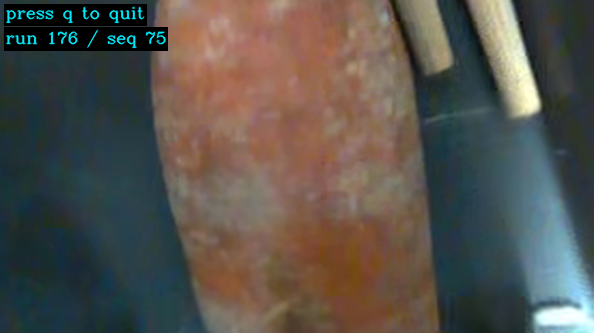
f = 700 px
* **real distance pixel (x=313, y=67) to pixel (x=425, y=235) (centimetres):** 2
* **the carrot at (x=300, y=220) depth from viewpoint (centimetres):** 6
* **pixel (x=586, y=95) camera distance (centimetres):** 8
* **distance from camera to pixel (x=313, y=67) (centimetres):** 6
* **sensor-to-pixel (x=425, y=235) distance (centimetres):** 7
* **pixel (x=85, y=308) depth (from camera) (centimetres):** 10
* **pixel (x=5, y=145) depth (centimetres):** 9
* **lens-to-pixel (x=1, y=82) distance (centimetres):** 9
